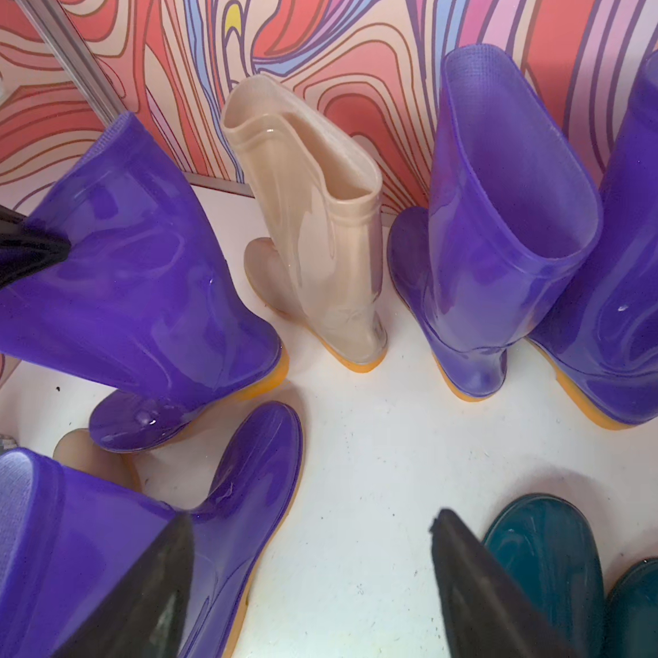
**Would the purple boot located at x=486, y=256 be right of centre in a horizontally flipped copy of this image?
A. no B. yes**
A. no

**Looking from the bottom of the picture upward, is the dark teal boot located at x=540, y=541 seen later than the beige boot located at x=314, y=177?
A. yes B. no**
B. no

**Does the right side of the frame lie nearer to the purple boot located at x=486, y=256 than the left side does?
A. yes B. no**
A. yes

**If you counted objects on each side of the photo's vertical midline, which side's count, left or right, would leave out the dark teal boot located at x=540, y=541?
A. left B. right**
A. left

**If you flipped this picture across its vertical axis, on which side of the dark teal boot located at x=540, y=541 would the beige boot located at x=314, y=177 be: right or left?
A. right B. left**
A. right

